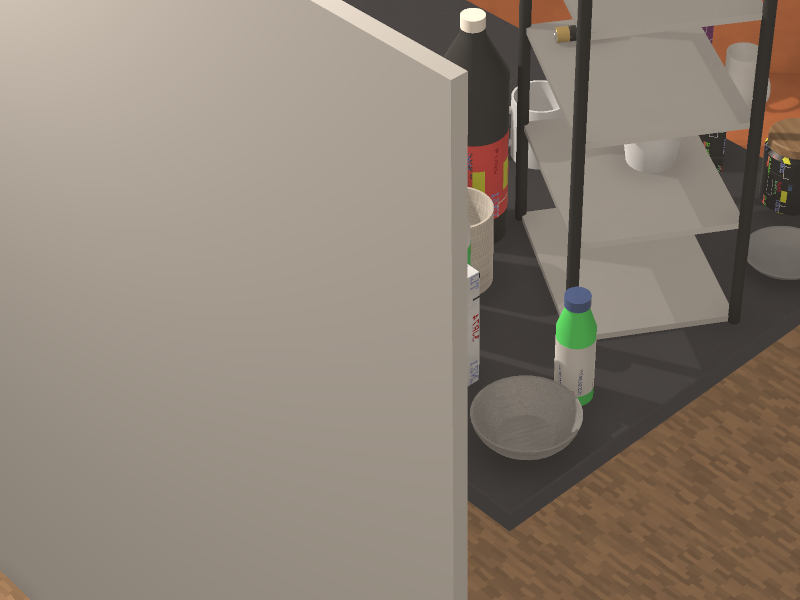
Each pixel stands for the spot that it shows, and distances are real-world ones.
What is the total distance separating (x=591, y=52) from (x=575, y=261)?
0.810 ft

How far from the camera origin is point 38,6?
2.160 m

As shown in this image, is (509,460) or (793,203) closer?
(509,460)

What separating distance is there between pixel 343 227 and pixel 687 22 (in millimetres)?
441

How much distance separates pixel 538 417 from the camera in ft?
7.161

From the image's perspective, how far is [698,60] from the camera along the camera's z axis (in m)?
2.225

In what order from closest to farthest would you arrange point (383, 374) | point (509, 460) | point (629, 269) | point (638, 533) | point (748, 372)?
point (383, 374)
point (509, 460)
point (629, 269)
point (638, 533)
point (748, 372)

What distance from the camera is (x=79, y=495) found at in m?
2.760

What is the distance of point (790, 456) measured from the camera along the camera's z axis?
132.27 inches

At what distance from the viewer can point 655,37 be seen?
2.265 m

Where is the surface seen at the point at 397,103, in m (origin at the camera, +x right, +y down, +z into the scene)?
(-0.002, -0.173, 1.717)

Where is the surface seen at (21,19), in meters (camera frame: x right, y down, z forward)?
(-0.428, -0.317, 2.207)

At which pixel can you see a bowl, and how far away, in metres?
(526, 417), 2.183 metres

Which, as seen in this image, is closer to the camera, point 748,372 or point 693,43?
point 693,43

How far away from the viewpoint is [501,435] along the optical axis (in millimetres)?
2162

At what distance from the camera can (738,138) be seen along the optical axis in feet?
11.560

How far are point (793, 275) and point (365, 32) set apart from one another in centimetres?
85.8

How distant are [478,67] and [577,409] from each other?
16.68 inches
